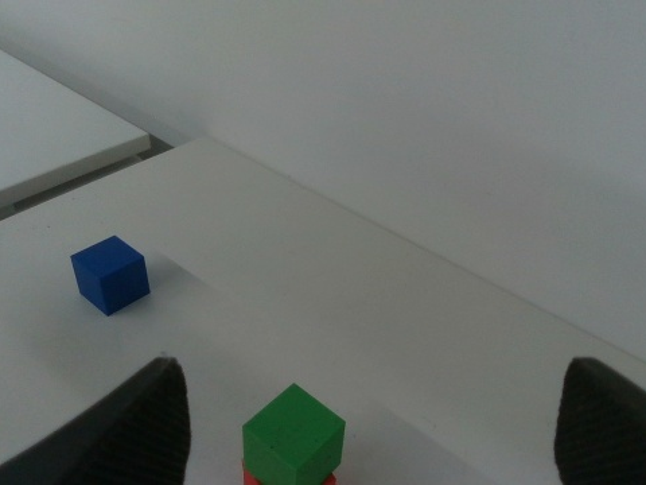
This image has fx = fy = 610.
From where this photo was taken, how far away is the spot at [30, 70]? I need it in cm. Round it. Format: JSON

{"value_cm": 101}

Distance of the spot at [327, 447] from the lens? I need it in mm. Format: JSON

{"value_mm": 408}

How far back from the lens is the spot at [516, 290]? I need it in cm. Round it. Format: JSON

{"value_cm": 66}

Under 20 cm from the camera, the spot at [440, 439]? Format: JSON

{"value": false}

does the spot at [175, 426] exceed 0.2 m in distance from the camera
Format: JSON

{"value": false}

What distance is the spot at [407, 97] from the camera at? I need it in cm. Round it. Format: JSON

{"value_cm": 64}

